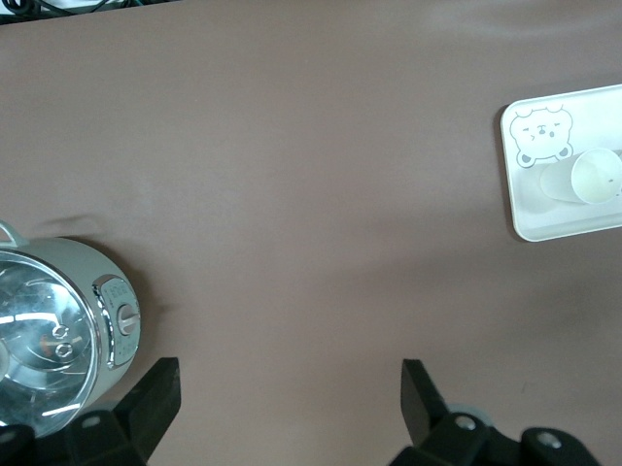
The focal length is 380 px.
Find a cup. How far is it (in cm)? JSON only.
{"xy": [586, 179], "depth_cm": 51.4}
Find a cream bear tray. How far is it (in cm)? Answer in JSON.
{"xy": [549, 130], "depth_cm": 58.8}
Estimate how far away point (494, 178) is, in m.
0.59
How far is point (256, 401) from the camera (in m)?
0.59
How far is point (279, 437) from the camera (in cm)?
59.9
